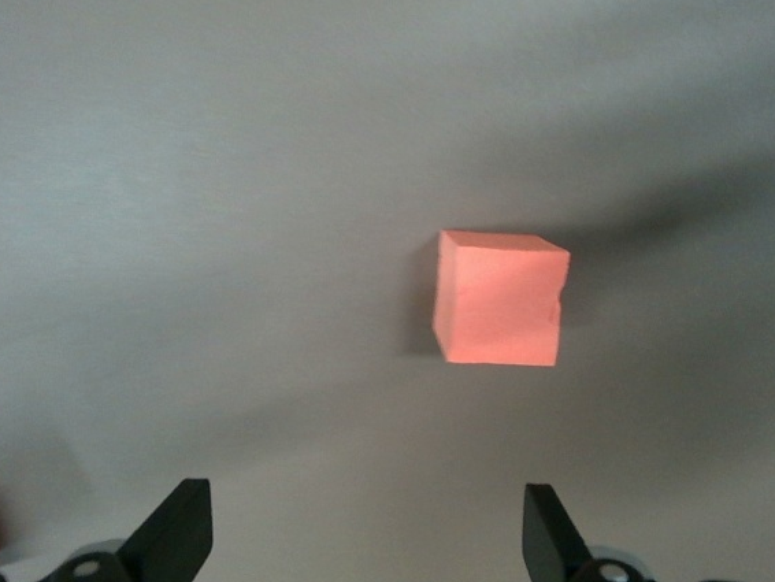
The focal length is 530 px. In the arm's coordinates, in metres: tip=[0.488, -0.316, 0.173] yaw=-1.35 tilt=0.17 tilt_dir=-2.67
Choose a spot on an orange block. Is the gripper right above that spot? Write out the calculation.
Orange block: pixel (499, 280)
Where the gripper would land: (372, 340)
Gap right in the picture ~ 0.065 m
Gap up in the picture ~ 0.049 m
Picture right, in the arm's axes = (cos(yaw), sin(yaw)) = (cos(-1.35), sin(-1.35)) = (0.219, -0.976)
Picture up, in the arm's axes = (-sin(yaw), cos(yaw)) = (0.976, 0.219)
Move = gap right * picture right + gap up * picture up = 0.065 * (0.219, -0.976) + 0.049 * (0.976, 0.219) = (0.062, -0.053) m
Goal = tip + move = (0.488, -0.316) + (0.062, -0.053) = (0.550, -0.369) m
Length of the move = sqrt(0.062**2 + (-0.053)**2) = 0.082 m
Lined up (within 0.02 m)? 0.082 >= 0.02, so no
